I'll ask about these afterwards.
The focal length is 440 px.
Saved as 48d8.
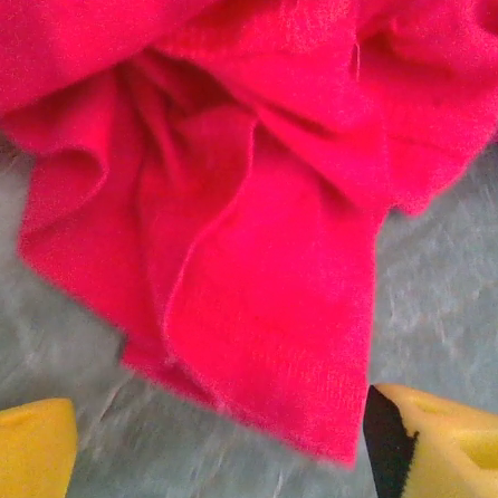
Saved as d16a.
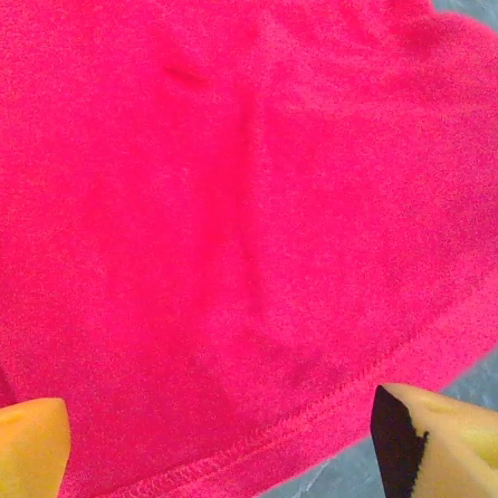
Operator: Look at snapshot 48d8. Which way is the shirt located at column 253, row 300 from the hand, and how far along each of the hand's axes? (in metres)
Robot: Estimate: 0.01 m right, 0.01 m up and 0.03 m forward.
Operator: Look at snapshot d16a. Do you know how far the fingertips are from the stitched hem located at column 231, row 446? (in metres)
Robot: Around 0.10 m, I'd say.
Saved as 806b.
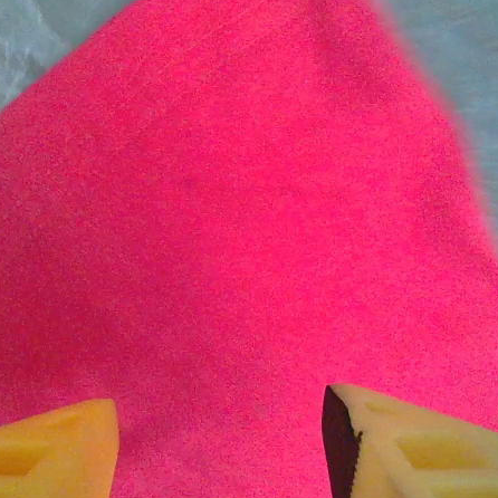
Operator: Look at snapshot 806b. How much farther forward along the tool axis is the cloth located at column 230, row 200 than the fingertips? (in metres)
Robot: 0.04 m from the fingertips.
